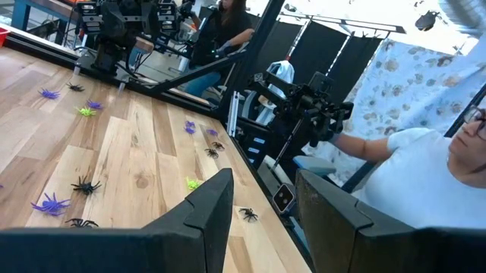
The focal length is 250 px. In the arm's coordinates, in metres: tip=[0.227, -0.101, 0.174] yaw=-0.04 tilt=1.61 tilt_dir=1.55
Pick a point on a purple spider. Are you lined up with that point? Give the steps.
Purple spider: pixel (51, 207)
Spot straight below the gripper: below the picture
Error right in the picture ≈ -0.156 m
Error up in the picture ≈ 0.133 m
Picture right, in the arm's axes = (cos(yaw), sin(yaw)) = (cos(-0.04), sin(-0.04)) = (0.999, -0.040)
Picture up, in the arm's axes = (-sin(yaw), cos(yaw)) = (0.040, 0.999)
Move = error right × picture right + error up × picture up = -0.156 × (0.999, -0.040) + 0.133 × (0.040, 0.999) = (-0.151, 0.139) m
Goal = tip + move = (0.227, -0.101) + (-0.151, 0.139) = (0.076, 0.038) m
Length of the move = √((-0.151)² + 0.139²) = 0.205 m
Lined up (within 0.02 m)? 0.205 ≥ 0.02, so no
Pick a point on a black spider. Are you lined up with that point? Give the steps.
Black spider: pixel (83, 186)
Spot straight below the gripper: below the picture
Error right in the picture ≈ -0.150 m
Error up in the picture ≈ 0.181 m
Picture right, in the arm's axes = (cos(yaw), sin(yaw)) = (cos(-0.04), sin(-0.04)) = (0.999, -0.040)
Picture up, in the arm's axes = (-sin(yaw), cos(yaw)) = (0.040, 0.999)
Move = error right × picture right + error up × picture up = -0.150 × (0.999, -0.040) + 0.181 × (0.040, 0.999) = (-0.143, 0.187) m
Goal = tip + move = (0.227, -0.101) + (-0.143, 0.187) = (0.084, 0.086) m
Length of the move = √((-0.143)² + 0.187²) = 0.235 m
Lined up (within 0.02 m)? 0.235 ≥ 0.02, so no
